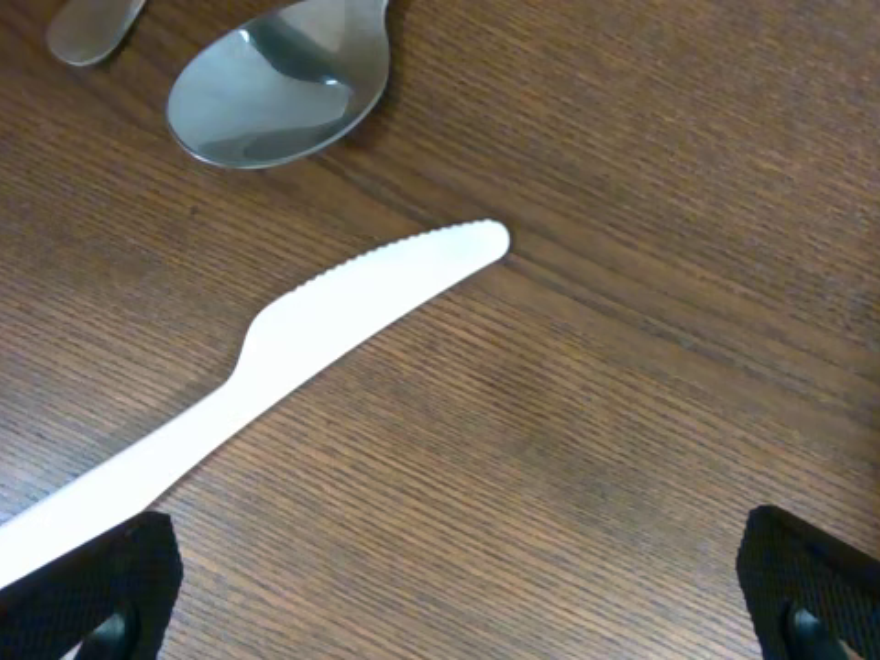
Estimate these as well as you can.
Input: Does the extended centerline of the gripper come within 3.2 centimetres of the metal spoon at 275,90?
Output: no
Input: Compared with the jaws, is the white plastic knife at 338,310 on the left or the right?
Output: left
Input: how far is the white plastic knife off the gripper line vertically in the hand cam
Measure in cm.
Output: 0.7 up
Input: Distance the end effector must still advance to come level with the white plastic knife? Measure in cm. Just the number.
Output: 7.6
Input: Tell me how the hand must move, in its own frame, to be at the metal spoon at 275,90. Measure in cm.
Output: 4.7 left / 6.1 up / 9.0 forward
